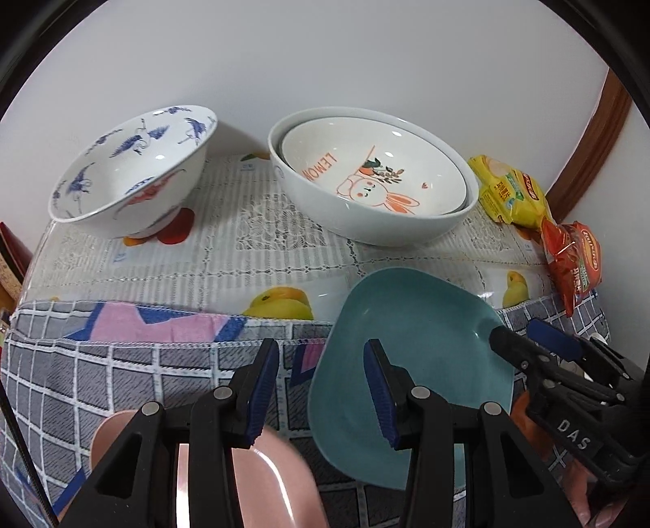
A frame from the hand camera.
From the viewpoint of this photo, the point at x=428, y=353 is 166 mm away.
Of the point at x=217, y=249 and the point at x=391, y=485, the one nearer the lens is the point at x=391, y=485.
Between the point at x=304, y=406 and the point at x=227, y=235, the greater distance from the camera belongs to the point at x=227, y=235.
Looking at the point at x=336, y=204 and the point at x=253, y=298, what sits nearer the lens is the point at x=336, y=204.
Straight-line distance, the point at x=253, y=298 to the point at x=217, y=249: 59 mm.
